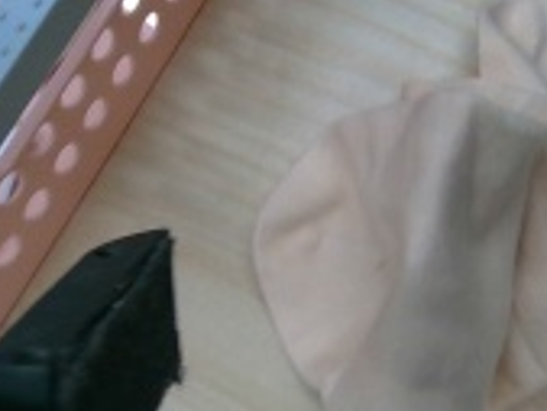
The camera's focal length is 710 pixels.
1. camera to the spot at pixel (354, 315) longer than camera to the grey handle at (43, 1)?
yes
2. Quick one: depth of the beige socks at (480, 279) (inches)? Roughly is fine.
7 inches
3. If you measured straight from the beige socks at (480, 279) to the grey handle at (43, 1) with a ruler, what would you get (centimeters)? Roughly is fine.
12 centimeters
